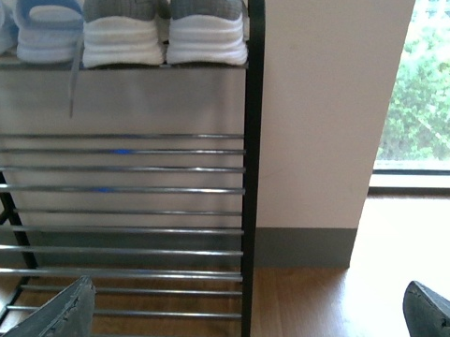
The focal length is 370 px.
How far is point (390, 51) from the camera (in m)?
0.59
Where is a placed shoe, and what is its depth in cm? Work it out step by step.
Position in the image: (207, 5)
Opposite edges: (171, 21), (244, 21)
Apparent size = 244 - 171 = 73 px
True size ≈ 7.6 cm
Distance = focal length × true size / apparent size = 370 × 7.6 / 73 = 38.5 cm
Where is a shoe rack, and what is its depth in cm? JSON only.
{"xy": [172, 300], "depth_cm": 80.7}
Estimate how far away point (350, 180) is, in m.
0.75
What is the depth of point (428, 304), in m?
0.09
